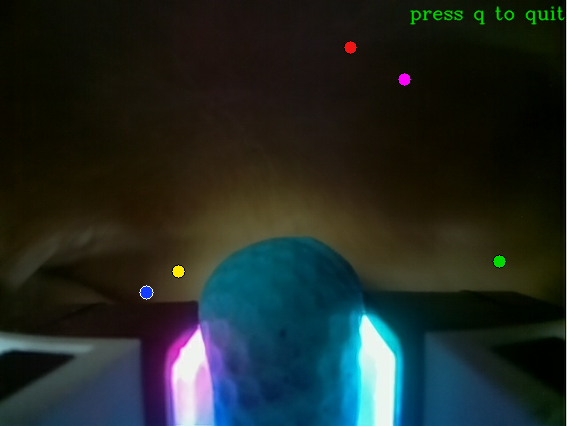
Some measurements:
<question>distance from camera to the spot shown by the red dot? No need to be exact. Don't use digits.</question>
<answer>Four inches</answer>
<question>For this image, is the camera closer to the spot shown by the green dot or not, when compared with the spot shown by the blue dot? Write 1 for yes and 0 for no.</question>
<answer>1</answer>
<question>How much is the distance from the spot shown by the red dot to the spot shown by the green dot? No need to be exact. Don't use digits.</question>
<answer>Three inches</answer>
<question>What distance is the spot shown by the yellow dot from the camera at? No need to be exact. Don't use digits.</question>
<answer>Four inches</answer>
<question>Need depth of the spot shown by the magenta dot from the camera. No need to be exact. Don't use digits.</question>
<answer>Four inches</answer>
